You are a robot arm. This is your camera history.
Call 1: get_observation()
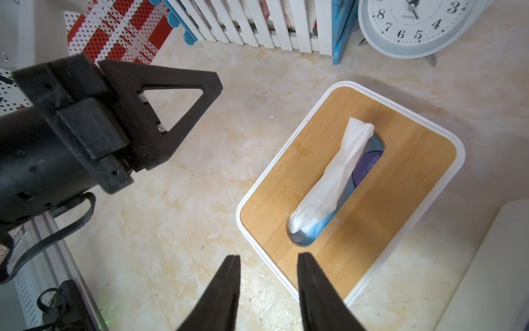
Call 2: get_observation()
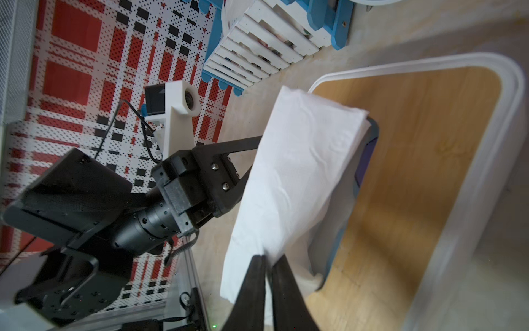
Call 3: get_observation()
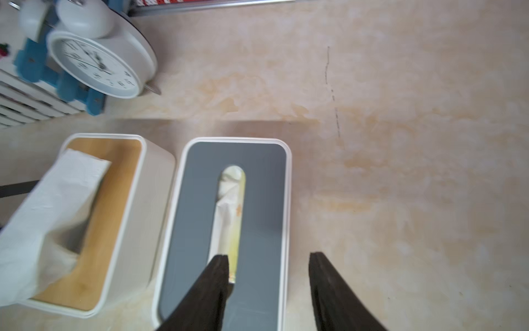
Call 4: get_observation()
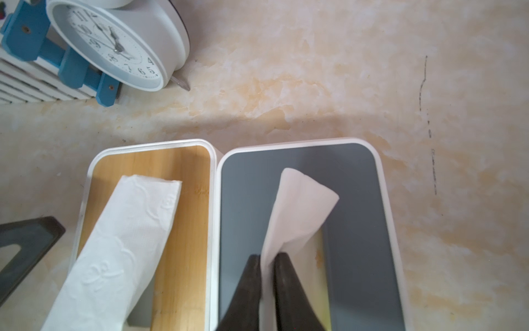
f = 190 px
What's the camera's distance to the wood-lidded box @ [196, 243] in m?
Close to 0.137 meters.
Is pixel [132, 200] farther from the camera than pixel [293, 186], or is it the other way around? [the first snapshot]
Pixel [132, 200] is the farther one.
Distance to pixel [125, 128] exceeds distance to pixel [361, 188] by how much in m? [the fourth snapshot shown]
Roughly 0.119 meters.
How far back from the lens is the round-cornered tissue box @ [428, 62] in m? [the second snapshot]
That's 0.096 meters.
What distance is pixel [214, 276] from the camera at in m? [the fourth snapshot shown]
0.129 meters.
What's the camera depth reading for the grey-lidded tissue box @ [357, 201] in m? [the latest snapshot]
About 0.126 meters.
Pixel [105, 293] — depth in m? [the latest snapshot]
Looks like 0.098 meters.
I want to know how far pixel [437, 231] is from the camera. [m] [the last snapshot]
Somewhere near 0.168 meters.
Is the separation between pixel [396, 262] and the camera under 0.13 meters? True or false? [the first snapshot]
false
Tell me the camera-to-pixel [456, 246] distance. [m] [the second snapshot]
That's 0.080 meters.
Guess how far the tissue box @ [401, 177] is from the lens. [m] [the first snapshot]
Around 0.157 meters.
